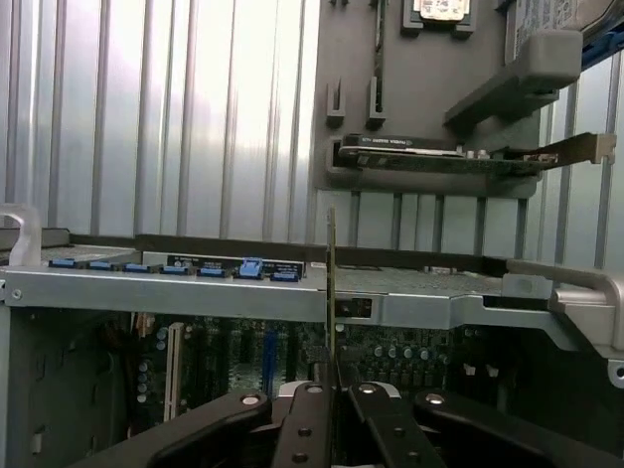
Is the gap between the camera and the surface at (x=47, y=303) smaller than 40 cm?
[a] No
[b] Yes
b
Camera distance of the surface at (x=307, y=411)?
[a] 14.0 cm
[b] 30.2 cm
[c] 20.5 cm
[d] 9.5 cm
d
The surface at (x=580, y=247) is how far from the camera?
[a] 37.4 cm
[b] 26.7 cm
a
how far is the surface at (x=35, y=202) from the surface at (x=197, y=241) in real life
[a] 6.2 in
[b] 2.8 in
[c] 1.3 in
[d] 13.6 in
a
